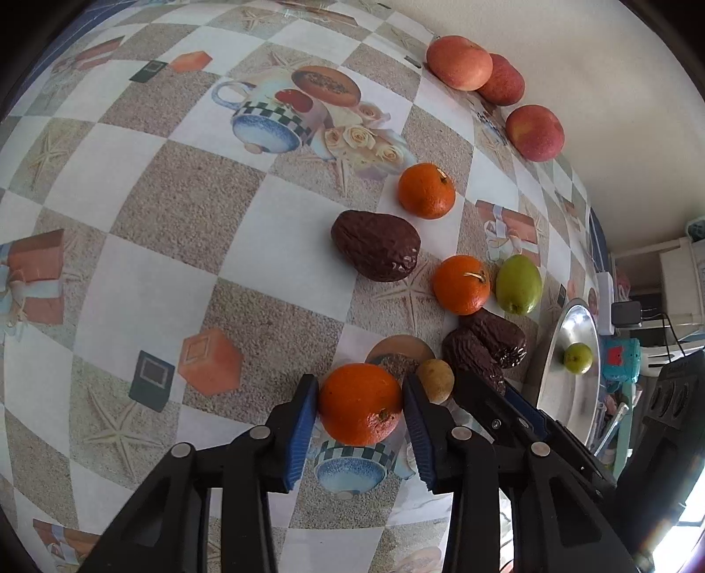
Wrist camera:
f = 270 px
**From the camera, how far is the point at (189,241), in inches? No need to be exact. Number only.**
4

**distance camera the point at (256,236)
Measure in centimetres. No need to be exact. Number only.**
12

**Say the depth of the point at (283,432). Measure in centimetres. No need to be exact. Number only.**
8

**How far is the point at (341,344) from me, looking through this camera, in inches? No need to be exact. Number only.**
5

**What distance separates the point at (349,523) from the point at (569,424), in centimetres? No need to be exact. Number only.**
32

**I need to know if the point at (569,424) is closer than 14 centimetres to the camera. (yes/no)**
No

